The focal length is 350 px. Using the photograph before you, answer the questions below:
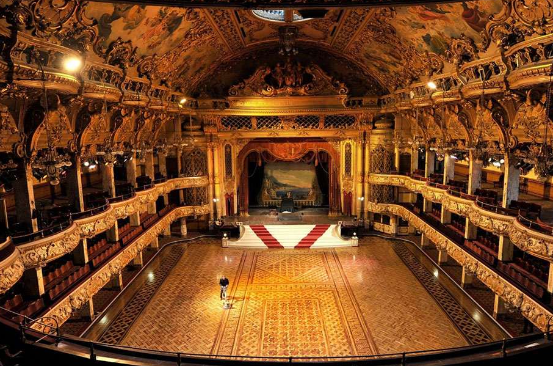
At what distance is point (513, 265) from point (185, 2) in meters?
12.4

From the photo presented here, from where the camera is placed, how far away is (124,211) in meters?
14.3

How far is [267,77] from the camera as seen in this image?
20381 millimetres

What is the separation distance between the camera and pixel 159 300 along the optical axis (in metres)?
13.2

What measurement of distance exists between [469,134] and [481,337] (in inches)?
287

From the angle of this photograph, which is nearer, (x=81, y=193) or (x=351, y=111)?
(x=81, y=193)

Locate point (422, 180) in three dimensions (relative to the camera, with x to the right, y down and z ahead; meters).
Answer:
(7.48, -0.12, 17.31)

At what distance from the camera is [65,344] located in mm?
6106

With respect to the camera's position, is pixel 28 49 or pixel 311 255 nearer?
pixel 28 49

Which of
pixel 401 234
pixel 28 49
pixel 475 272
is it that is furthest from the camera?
pixel 401 234

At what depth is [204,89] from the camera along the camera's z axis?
20.8m

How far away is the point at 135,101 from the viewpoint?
13.5 meters

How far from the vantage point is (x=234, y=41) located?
17708mm

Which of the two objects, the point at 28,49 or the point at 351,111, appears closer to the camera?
the point at 28,49

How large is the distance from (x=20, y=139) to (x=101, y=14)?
3.92m

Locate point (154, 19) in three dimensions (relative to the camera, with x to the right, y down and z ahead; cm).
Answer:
(-395, -535, 1180)

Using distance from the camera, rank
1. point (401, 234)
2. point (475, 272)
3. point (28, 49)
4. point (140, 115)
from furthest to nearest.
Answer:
point (401, 234) → point (140, 115) → point (475, 272) → point (28, 49)

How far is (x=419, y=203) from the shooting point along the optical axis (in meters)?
19.6

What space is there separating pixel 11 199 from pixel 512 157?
1986cm

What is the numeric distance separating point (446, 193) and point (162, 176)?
48.1 feet

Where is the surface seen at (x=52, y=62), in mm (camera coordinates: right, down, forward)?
(-5335, -2875, 8817)

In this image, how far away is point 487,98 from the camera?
10.5 m

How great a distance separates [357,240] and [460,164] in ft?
34.4
